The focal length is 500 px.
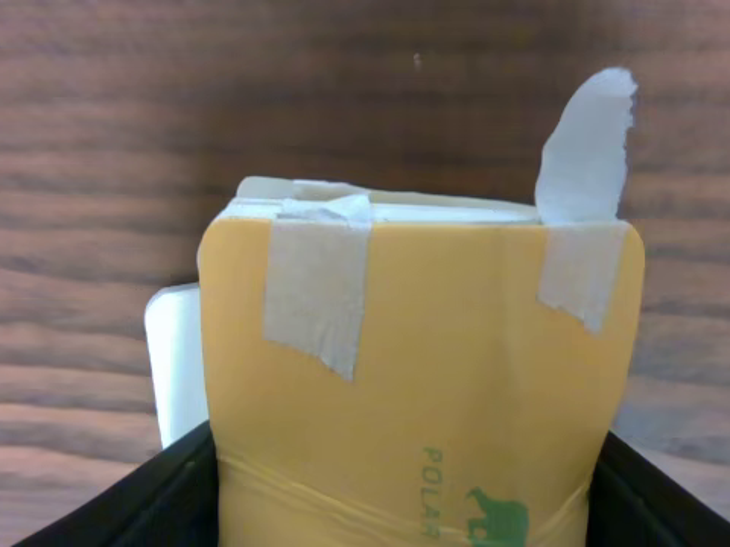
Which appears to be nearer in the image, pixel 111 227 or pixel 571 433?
pixel 571 433

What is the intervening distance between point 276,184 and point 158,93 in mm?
32

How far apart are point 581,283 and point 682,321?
4.0 centimetres

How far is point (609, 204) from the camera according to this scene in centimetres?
9.5

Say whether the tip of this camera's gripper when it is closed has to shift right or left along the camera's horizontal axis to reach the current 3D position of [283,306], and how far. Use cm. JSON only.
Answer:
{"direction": "left", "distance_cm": 1.8}

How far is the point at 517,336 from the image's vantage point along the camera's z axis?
7.7 cm

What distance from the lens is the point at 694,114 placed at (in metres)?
0.094

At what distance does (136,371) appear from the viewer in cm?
11.8

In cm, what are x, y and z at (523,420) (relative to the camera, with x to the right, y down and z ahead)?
(2.6, 2.4, 7.8)

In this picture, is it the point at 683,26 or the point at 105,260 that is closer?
the point at 683,26

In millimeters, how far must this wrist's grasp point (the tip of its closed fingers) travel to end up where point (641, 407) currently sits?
56

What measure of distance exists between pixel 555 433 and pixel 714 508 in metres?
0.059

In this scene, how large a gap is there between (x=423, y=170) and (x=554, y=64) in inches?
1.31

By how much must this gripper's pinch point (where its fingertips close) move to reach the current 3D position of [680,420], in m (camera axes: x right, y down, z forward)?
(0.064, -0.002, 0.007)

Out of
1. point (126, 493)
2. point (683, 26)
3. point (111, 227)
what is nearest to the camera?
point (126, 493)

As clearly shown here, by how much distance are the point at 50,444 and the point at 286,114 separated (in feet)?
0.320

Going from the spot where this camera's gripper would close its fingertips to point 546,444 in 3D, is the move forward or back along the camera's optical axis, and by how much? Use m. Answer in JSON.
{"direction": "back", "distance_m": 0.017}

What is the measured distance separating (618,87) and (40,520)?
0.167 meters

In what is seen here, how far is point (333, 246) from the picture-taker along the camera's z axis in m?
0.082

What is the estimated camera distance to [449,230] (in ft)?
0.255

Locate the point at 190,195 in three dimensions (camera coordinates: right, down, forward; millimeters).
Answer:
(-38, -17, 110)

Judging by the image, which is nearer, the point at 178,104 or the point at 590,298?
the point at 590,298

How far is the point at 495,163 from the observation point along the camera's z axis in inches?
3.96

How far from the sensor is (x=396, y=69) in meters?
0.101

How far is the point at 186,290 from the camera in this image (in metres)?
0.111

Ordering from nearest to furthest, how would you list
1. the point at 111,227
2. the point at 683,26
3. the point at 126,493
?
the point at 126,493 → the point at 683,26 → the point at 111,227

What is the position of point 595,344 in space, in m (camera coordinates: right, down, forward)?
(0.037, 0.011, 0.078)
